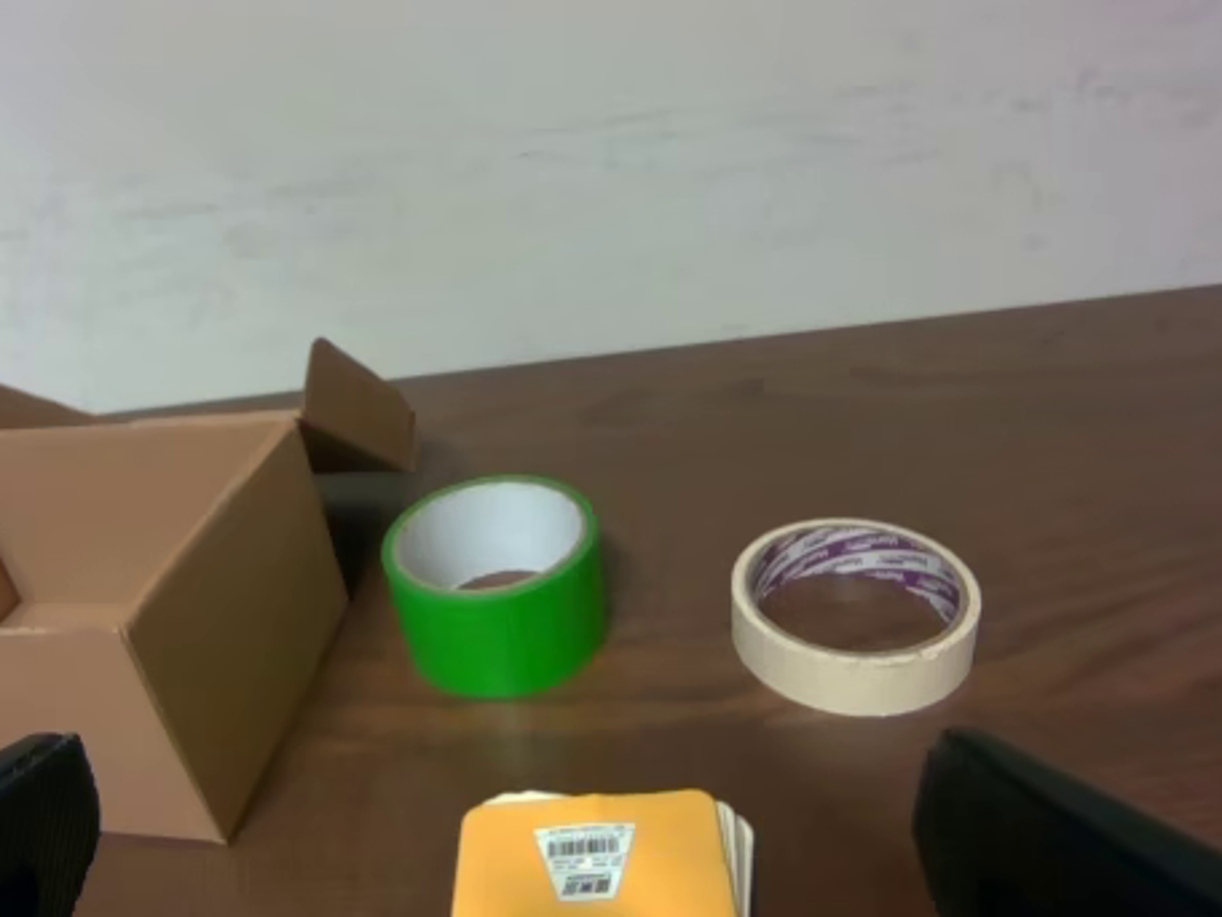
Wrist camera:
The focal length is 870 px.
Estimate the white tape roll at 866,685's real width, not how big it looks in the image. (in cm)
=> about 8.4 cm
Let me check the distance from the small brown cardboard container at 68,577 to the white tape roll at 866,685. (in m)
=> about 0.373 m
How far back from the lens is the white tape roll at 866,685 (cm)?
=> about 30.1 cm
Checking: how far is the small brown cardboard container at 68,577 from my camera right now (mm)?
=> about 439 mm
